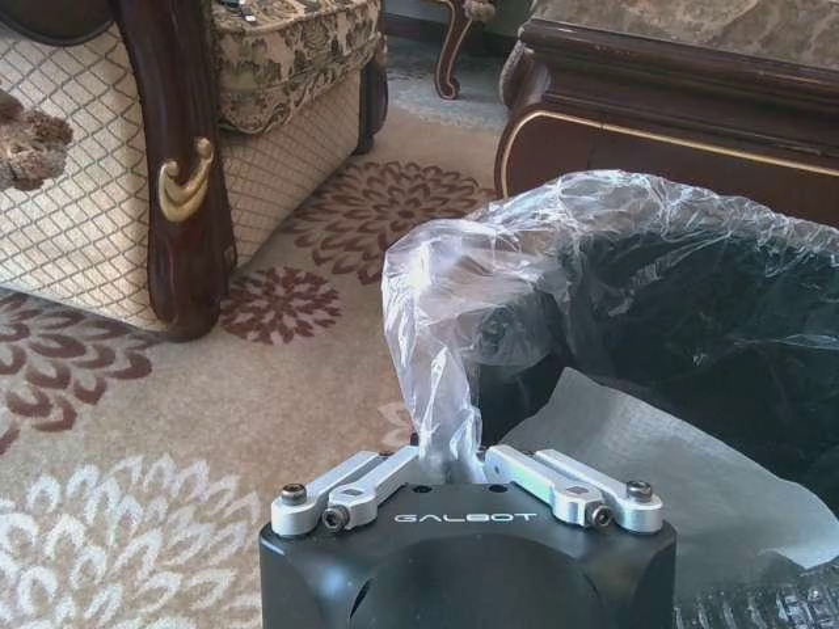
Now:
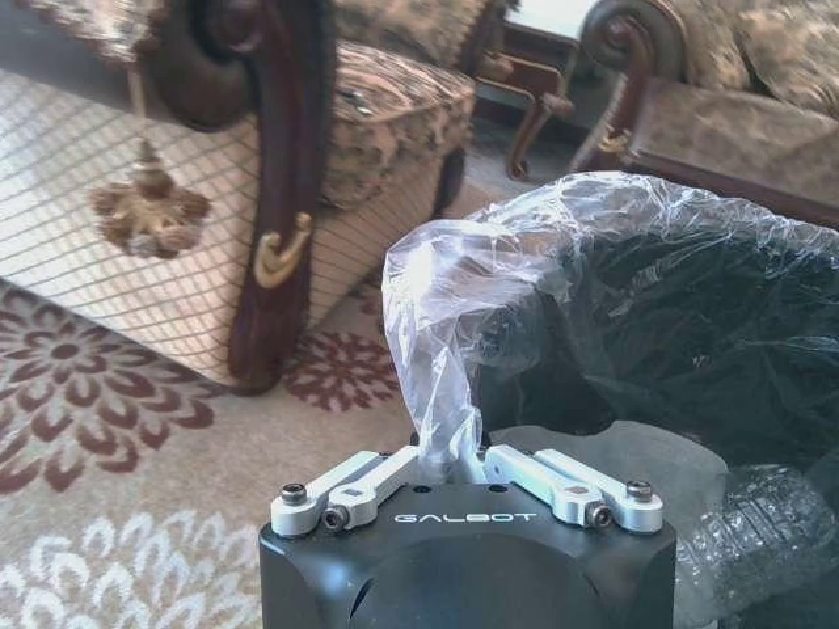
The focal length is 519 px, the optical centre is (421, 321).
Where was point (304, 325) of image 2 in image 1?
[234, 263]
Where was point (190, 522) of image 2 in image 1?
[138, 466]
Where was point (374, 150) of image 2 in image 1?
[270, 63]
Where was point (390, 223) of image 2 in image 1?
[310, 149]
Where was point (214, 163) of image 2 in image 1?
[86, 88]
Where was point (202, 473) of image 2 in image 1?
[145, 420]
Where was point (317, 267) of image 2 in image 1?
[236, 200]
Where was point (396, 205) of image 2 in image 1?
[313, 128]
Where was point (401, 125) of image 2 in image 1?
[296, 33]
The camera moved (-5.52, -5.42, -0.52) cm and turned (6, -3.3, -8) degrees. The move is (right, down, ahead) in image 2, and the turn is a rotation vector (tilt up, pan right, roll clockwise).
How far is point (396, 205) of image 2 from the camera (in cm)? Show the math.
In image 1: (313, 128)
Lens distortion: small
Without the rotation = (313, 128) rotated by (-6, 3.3, 8) degrees = (370, 179)
Shift in x = 370 - 396 = -26 px
Pixels from centre = 370 - 421 = -51 px
Depth = (focal length * move right - pixels from centre * move ahead) / shift = (519 * (-5.52) - (-51) * (-0.52)) / (-26) = (-2864.88 - 26.52) / (-26) = -2891.4 / (-26) = 111.2 cm
